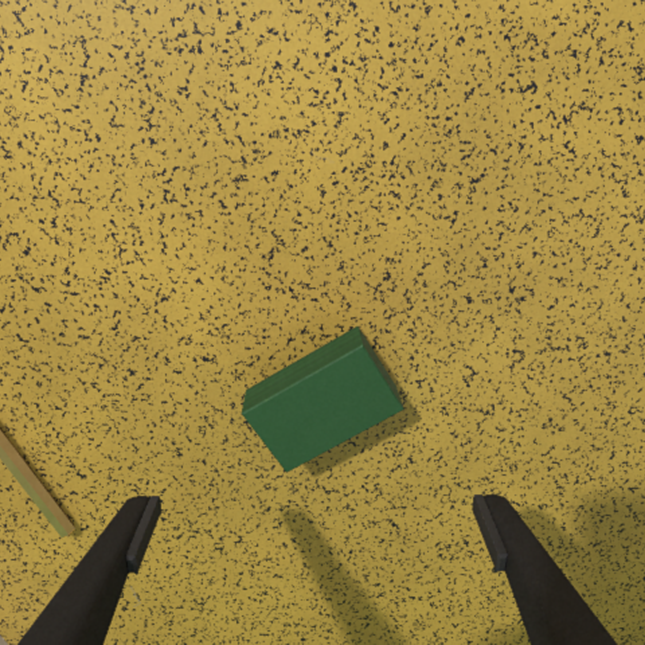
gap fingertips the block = 4 cm.
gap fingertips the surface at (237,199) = 8 cm.
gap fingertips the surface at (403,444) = 7 cm.
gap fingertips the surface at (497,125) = 10 cm.
